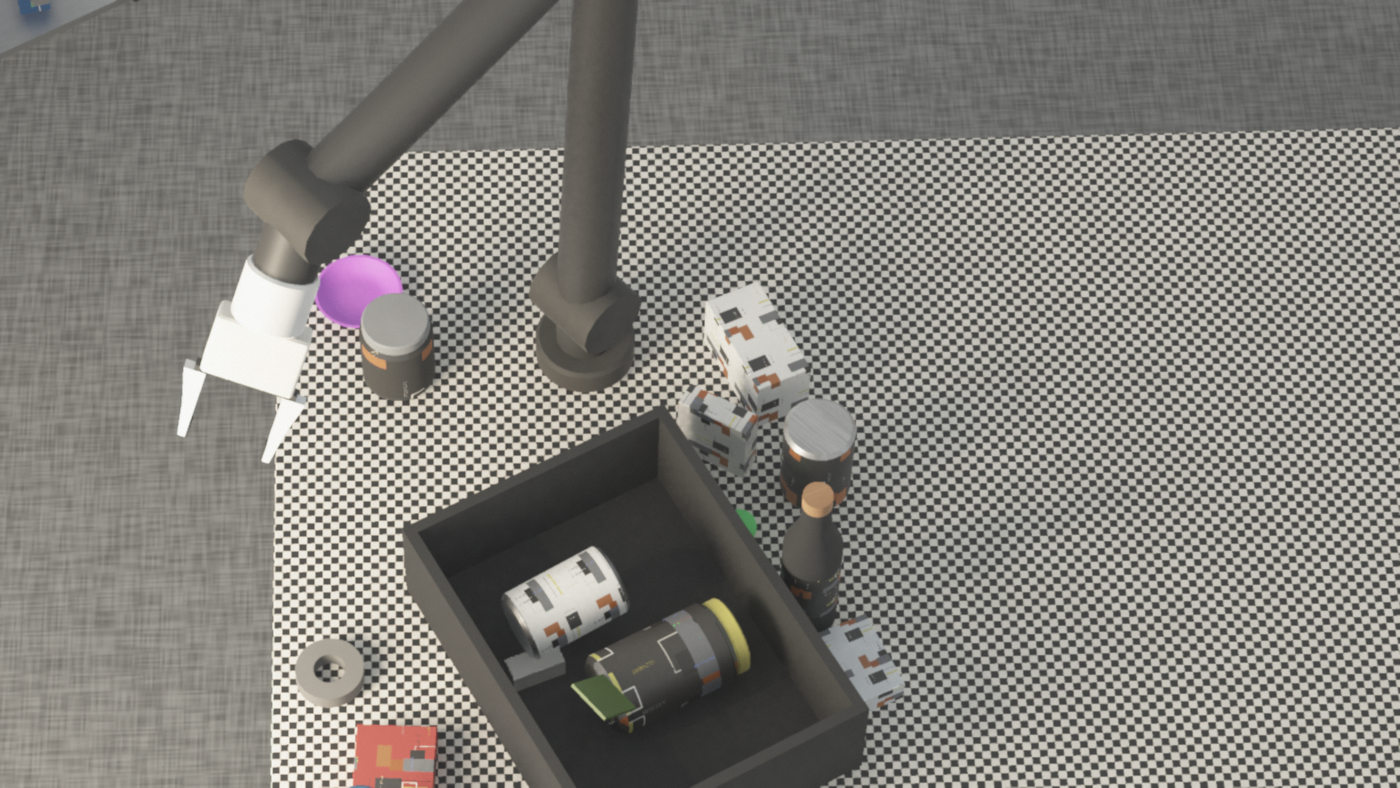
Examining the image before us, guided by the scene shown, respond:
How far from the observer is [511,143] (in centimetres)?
518.4

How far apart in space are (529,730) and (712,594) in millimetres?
306

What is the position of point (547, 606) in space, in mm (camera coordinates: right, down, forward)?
(-150, 210, 3717)

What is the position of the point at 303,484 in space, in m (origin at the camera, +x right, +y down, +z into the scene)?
(-0.411, 0.094, 3.902)

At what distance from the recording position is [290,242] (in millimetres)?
3429

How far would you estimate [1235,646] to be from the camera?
382.6 centimetres

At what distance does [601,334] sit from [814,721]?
1.517 ft

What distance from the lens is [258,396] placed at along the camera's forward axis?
4.952 m

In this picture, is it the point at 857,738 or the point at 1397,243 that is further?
the point at 1397,243

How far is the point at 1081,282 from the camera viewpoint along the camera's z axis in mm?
4063

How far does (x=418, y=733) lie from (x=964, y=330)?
2.480 feet

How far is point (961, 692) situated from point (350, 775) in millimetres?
617

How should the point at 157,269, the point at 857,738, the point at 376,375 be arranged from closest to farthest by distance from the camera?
the point at 857,738 < the point at 376,375 < the point at 157,269

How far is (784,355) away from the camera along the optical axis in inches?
154.08

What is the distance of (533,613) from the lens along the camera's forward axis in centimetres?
371.3

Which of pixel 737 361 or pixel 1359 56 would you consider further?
pixel 1359 56

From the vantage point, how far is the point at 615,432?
3804mm

